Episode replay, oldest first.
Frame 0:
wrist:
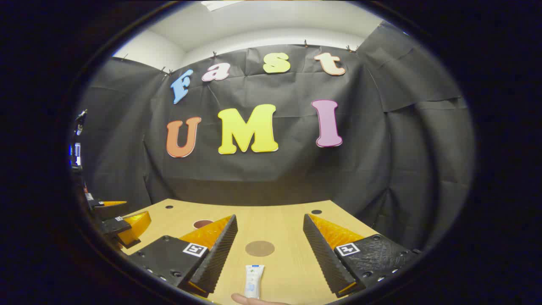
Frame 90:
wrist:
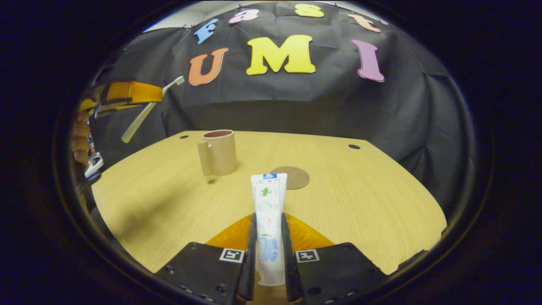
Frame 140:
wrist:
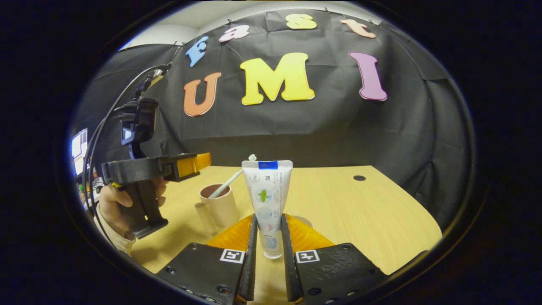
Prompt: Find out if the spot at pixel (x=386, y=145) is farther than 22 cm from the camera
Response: yes

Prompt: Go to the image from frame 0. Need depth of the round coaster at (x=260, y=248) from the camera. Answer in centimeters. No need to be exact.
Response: around 34 cm

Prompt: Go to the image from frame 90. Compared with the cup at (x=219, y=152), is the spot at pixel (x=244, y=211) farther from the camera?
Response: no

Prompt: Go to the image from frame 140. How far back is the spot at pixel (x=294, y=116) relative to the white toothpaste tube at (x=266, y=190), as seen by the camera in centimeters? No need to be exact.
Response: around 46 cm

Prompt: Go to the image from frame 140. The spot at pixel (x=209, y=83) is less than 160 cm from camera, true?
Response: yes

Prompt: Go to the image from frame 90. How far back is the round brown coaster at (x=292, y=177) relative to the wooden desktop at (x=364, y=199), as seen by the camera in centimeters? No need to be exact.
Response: around 8 cm

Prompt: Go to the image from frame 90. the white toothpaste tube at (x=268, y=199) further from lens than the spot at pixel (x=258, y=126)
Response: no

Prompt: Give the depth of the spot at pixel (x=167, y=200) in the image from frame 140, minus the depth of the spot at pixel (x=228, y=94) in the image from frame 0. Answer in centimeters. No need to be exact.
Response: -46 cm

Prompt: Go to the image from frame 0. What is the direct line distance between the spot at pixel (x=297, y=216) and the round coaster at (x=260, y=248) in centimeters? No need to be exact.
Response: around 27 cm

